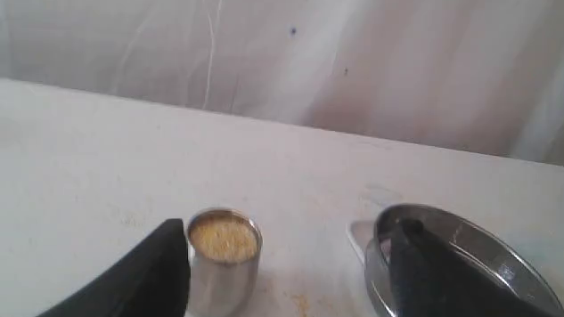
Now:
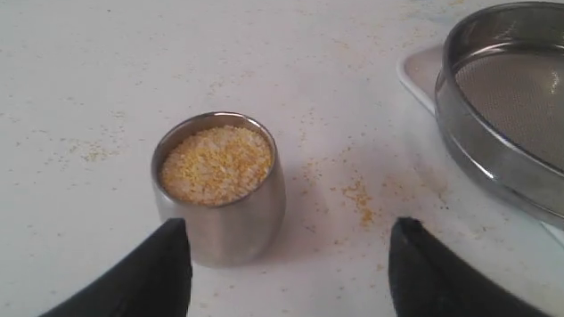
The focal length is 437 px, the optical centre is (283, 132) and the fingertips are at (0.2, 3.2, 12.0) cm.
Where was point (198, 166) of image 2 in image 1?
[213, 239]
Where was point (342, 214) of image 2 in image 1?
[287, 311]
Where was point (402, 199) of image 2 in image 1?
[329, 314]
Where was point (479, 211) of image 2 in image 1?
out of view
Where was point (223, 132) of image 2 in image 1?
[231, 224]
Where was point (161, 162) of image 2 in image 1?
[191, 230]
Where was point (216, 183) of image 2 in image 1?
[222, 252]
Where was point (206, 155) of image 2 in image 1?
[219, 233]
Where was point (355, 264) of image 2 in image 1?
out of view
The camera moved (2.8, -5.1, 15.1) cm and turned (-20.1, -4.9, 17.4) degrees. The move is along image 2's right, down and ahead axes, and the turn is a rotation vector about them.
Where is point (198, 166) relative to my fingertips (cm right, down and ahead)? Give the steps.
In image 1: (213, 239)
Lens distortion: small
With the camera's turn undone = (213, 239) rotated by (20.1, 4.9, -17.4) degrees = (263, 95)
Disparity in y = 95 - 166 = -71 px
Pixels from centre = 95 - 132 = -37 px
Depth = (focal length * move down - pixels from centre * move ahead) / disparity = (437 * (-5.1) - (-37) * 15.1) / (-71) = (-2228.7 - (-558.7)) / (-71) = -1670 / (-71) = 23.5 cm
Right of the camera = (x - centre x) * depth / focal length = (198 - 283) * 23.5 / 437 = -4.6 cm
Down from the camera = (y - centre y) * depth / focal length = (166 - 132) * 23.5 / 437 = 1.8 cm
Offset = (right, down, depth) - fingertips = (-4.6, 1.8, 23.5) - (0.2, 3.2, 12.0) = (-4.8, -1.4, 11.5) cm
Between the fingers? no
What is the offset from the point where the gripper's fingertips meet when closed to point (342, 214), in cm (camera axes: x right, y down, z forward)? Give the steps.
In image 1: (287, 311)
Lens distortion: small
With the camera's turn undone = (287, 311) rotated by (20.1, 4.9, -17.4) degrees = (350, 137)
Disparity in y = 137 - 214 = -77 px
Pixels from centre = 137 - 132 = 5 px
Depth = (focal length * move down - pixels from centre * move ahead) / disparity = (437 * (-5.1) - 5 * 15.1) / (-77) = (-2228.7 - 75.5) / (-77) = -2304.2 / (-77) = 29.9 cm
Right of the camera = (x - centre x) * depth / focal length = (342 - 283) * 29.9 / 437 = 4.0 cm
Down from the camera = (y - centre y) * depth / focal length = (214 - 132) * 29.9 / 437 = 5.6 cm
Offset = (right, down, depth) - fingertips = (4.0, 5.6, 29.9) - (0.2, 3.2, 12.0) = (3.8, 2.4, 17.9) cm
Between the fingers? no
